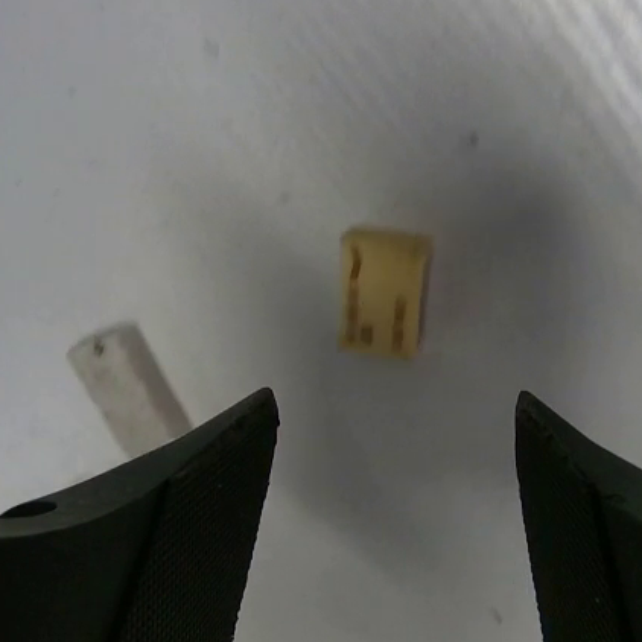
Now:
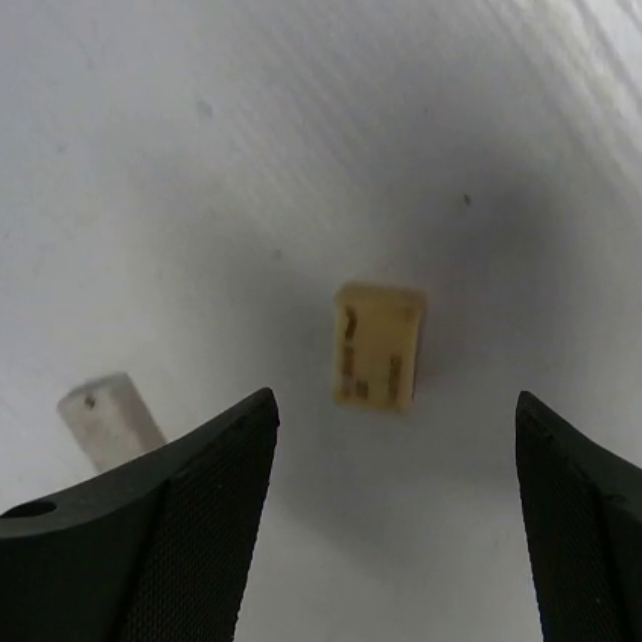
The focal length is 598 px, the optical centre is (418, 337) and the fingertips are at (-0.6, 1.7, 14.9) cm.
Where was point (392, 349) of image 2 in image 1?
[397, 291]
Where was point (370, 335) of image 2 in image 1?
[375, 277]
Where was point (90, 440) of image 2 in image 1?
[98, 387]
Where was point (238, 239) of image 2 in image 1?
[244, 184]
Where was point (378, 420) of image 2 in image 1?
[383, 366]
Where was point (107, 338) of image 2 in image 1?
[115, 286]
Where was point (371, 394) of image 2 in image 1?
[376, 339]
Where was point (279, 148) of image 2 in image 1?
[286, 90]
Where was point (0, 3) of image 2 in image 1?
out of view
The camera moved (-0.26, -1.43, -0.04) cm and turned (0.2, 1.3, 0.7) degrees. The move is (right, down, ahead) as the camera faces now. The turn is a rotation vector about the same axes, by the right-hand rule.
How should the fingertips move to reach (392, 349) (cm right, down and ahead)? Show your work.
Same point in image 1: (397, 291)
Lens distortion: small
Corrected for the turn = (397, 291) rotated by (-0.2, -1.3, -0.7) degrees = (383, 293)
Shift in y = 293 − 349 = -56 px
Pixels from centre = 293 − 337 = -44 px
Depth = (focal length × move down − pixels from centre × move ahead) ÷ shift = (598 × (-1.43) − (-44) × (-0.04)) ÷ (-56) = (-855.14 − 1.76) ÷ (-56) = -856.9 ÷ (-56) = 15.3 cm
Right of the camera = (x − centre x) × depth ÷ focal length = (392 − 418) × 15.3 ÷ 598 = -0.7 cm
Down from the camera = (y − centre y) × depth ÷ focal length = (349 − 337) × 15.3 ÷ 598 = 0.3 cm
From the fingertips = (right, down, depth) − fingertips = (-0.7, 0.3, 15.3) − (-0.6, 1.7, 14.9) = (-0.1, -1.4, 0.4) cm
Is that point where the fingertips would close? maybe
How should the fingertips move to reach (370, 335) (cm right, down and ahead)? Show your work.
Same point in image 1: (375, 277)
Lens distortion: small
Corrected for the turn = (375, 277) rotated by (-0.2, -1.3, -0.7) degrees = (361, 280)
Shift in y = 280 − 335 = -55 px
Pixels from centre = 280 − 337 = -57 px
Depth = (focal length × move down − pixels from centre × move ahead) ÷ shift = (598 × (-1.43) − (-57) × (-0.04)) ÷ (-55) = (-855.14 − 2.28) ÷ (-55) = -857.42 ÷ (-55) = 15.6 cm
Right of the camera = (x − centre x) × depth ÷ focal length = (370 − 418) × 15.6 ÷ 598 = -1.3 cm
Down from the camera = (y − centre y) × depth ÷ focal length = (335 − 337) × 15.6 ÷ 598 = -0.1 cm
From the fingertips = (right, down, depth) − fingertips = (-1.3, -0.1, 15.6) − (-0.6, 1.7, 14.9) = (-0.7, -1.8, 0.7) cm
Is that point where the fingertips would close? no
